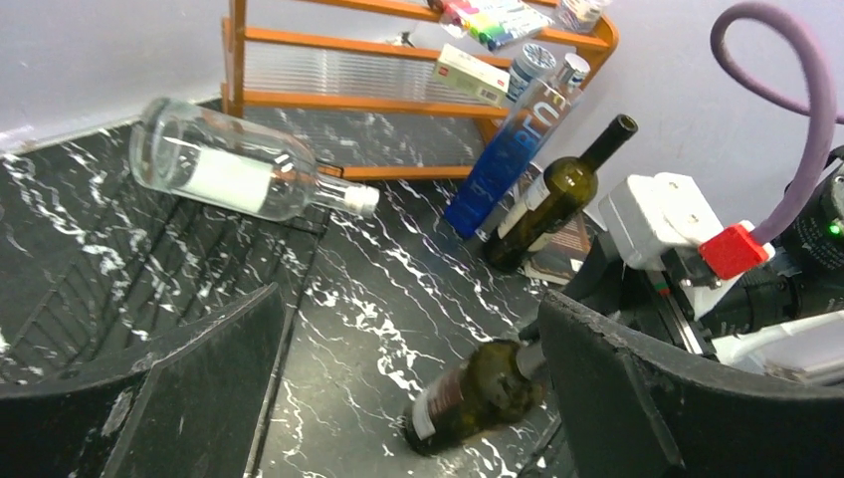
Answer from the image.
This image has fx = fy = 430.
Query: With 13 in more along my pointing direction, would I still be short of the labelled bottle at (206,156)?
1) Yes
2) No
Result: 2) No
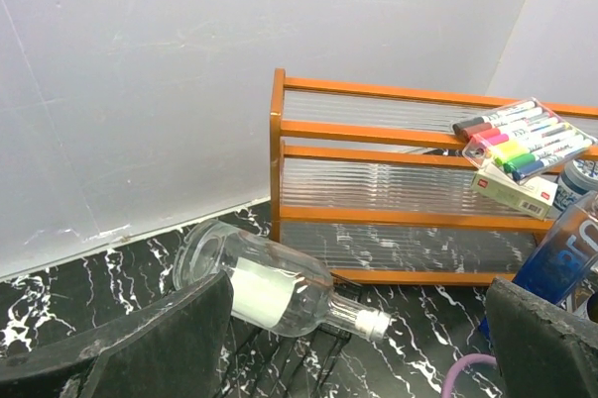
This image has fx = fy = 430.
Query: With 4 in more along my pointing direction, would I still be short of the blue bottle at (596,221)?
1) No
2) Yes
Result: 2) Yes
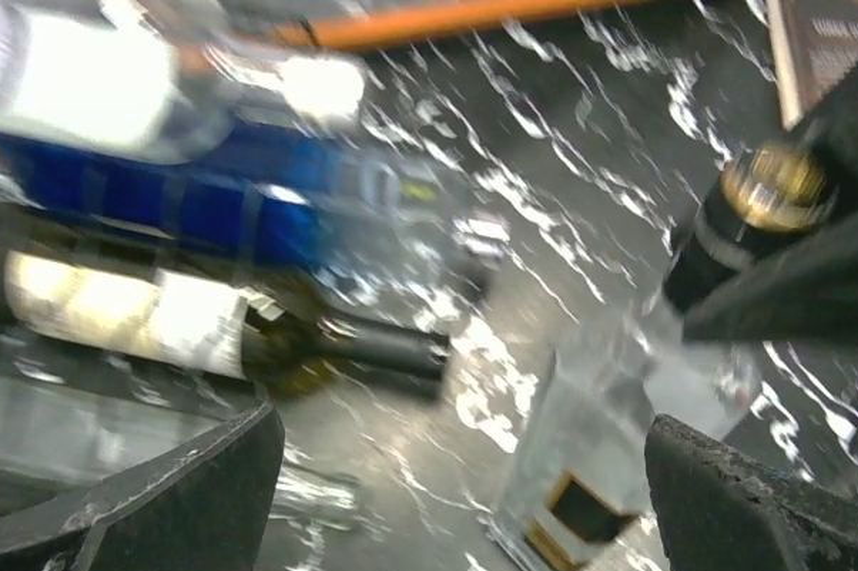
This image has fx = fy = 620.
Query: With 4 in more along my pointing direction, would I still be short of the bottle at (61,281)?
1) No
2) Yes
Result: 2) Yes
